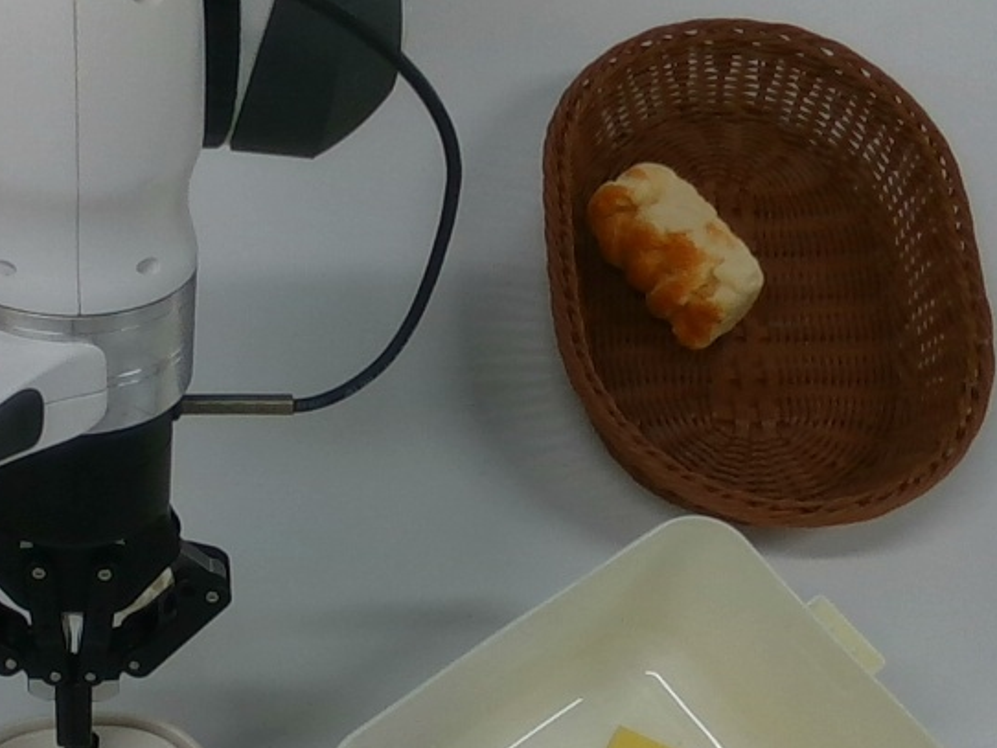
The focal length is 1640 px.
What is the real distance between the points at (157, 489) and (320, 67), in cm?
16.0
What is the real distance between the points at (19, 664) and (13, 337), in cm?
17.4
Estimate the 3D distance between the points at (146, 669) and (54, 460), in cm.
12.9
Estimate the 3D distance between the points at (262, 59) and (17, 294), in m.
0.126
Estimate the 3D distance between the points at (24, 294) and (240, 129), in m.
0.124
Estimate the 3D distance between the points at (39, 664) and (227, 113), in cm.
23.0
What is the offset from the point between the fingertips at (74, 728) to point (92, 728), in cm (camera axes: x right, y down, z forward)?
0.9, -0.1, -0.9
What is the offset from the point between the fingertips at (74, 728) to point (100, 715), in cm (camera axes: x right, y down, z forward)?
1.3, -0.7, -1.4
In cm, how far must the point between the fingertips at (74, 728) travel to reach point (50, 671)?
4.8
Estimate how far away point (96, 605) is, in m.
0.641
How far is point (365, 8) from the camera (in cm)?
56.4
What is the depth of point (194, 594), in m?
0.649
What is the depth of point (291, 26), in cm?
56.1
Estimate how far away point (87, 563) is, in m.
0.635
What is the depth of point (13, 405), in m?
0.525
